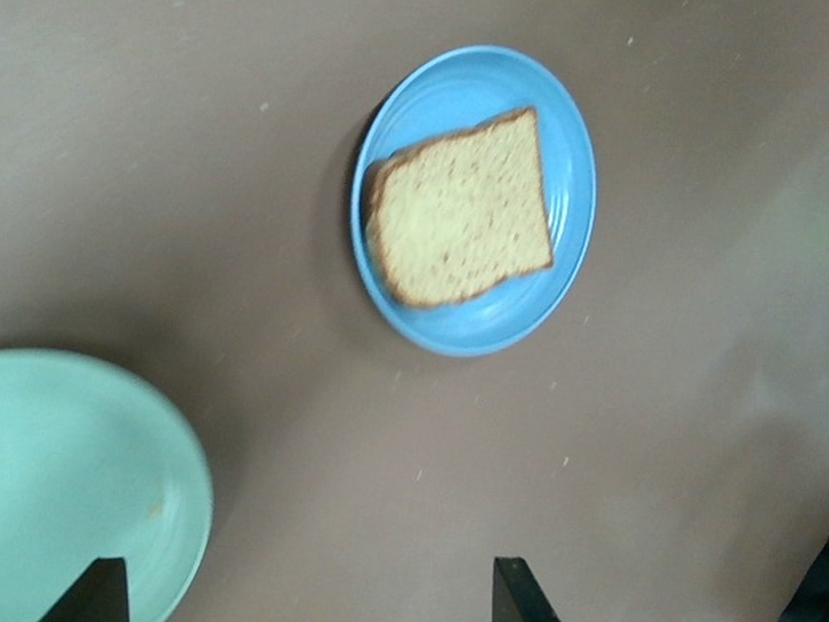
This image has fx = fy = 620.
> How far is the blue plate seen at (468,85) from my fingertips?
A) 0.57 metres B) 0.35 metres
B)
> How far is the slice from my fingertips?
A) 1.14 metres B) 0.57 metres C) 0.29 metres D) 0.15 metres
C)
